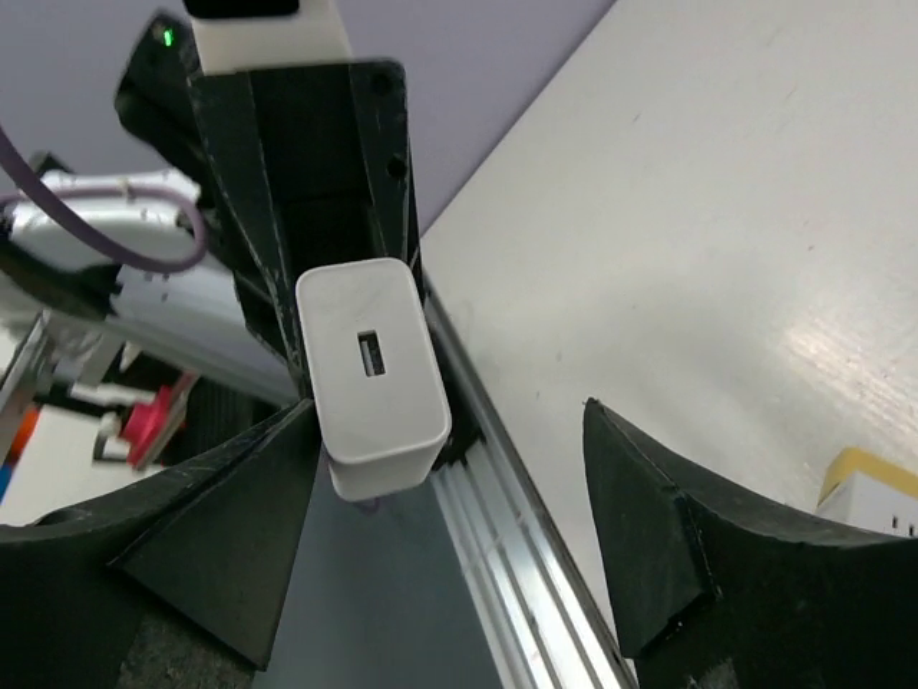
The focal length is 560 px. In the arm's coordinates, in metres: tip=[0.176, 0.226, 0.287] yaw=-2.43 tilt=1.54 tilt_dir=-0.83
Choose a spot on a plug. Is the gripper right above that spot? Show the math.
Plug: at (370, 376)
Where the gripper would land: (450, 411)
Gap right in the image ~ -0.004 m
Gap up in the image ~ 0.000 m
Image right, in the arm's axes = (cos(yaw), sin(yaw)) = (cos(-2.43), sin(-2.43)) = (-0.757, -0.653)
Image up, in the arm's axes = (-sin(yaw), cos(yaw)) = (0.653, -0.757)
Move = gap right * image right + gap up * image up = -0.004 * (-0.757, -0.653) + 0.000 * (0.653, -0.757) = (0.003, 0.003) m
Target = tip + move = (0.176, 0.226) + (0.003, 0.003) = (0.179, 0.229) m
Distance to move = sqrt(0.003**2 + 0.003**2) = 0.004 m
Lined up (within 0.02 m)? 0.004 < 0.02, so yes
